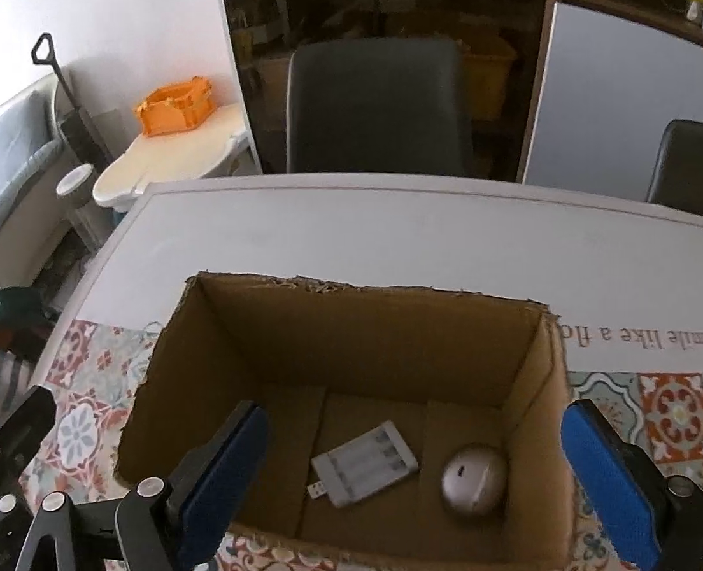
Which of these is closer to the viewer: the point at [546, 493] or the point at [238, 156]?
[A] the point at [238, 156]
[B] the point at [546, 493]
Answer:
[B] the point at [546, 493]
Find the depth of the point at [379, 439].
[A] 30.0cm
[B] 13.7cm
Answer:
[A] 30.0cm
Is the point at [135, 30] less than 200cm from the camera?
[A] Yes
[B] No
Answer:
[A] Yes
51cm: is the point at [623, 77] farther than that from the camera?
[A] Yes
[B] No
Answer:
[A] Yes
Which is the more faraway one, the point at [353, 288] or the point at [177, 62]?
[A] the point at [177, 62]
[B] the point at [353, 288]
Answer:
[A] the point at [177, 62]
